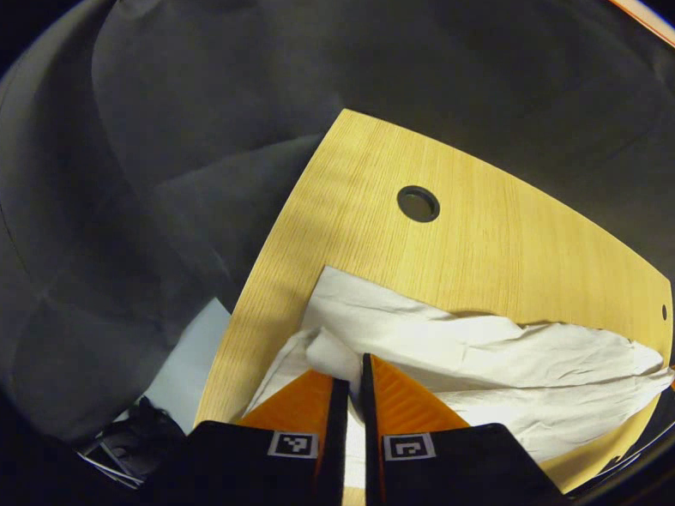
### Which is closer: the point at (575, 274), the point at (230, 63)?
The point at (230, 63)

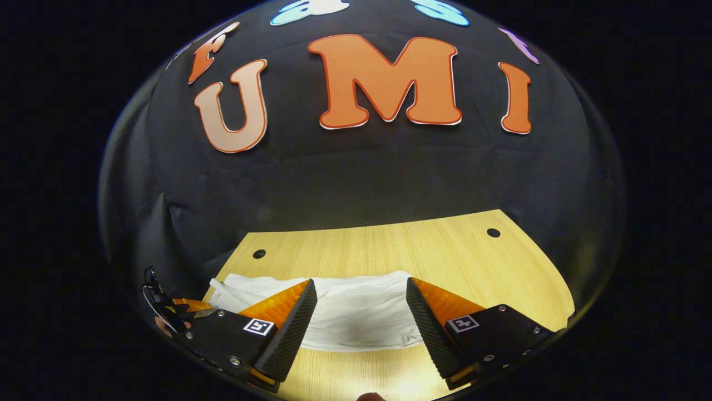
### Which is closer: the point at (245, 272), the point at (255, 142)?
The point at (255, 142)

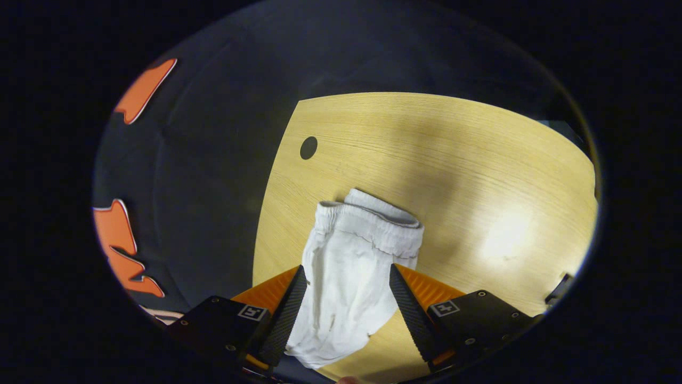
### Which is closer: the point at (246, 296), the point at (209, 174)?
The point at (246, 296)

